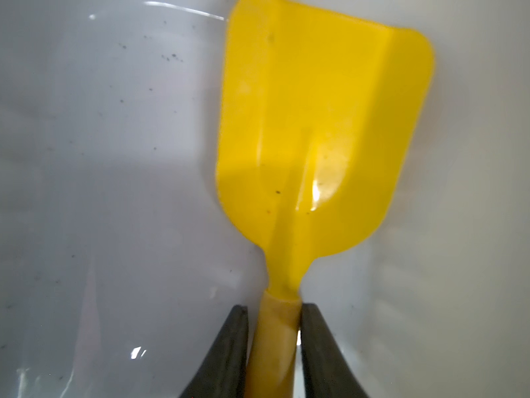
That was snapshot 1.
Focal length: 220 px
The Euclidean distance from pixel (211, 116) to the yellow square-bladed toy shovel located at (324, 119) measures 2 in.
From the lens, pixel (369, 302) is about 4 in away.
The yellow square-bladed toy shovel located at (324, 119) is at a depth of 3 in.
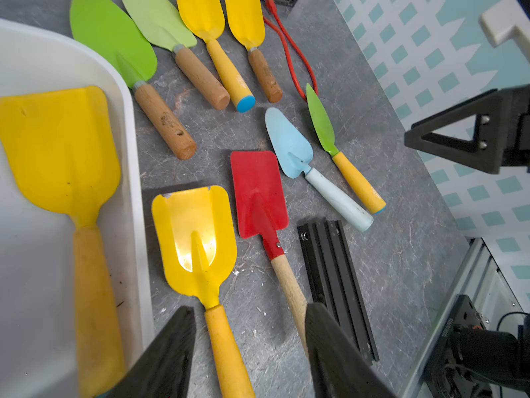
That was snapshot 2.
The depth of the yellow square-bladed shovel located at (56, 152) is 6 in.
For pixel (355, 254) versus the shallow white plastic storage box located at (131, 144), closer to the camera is the shallow white plastic storage box located at (131, 144).
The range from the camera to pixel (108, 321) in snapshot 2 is 6 in.
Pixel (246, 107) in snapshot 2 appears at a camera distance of 11 in.
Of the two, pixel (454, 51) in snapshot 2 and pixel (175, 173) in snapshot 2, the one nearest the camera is pixel (175, 173) in snapshot 2.
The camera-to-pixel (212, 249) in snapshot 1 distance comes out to 4 in.
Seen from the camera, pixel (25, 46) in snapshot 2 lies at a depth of 5 in.
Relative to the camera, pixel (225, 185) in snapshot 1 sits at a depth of 4 in.
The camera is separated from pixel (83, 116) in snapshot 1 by 3 in.
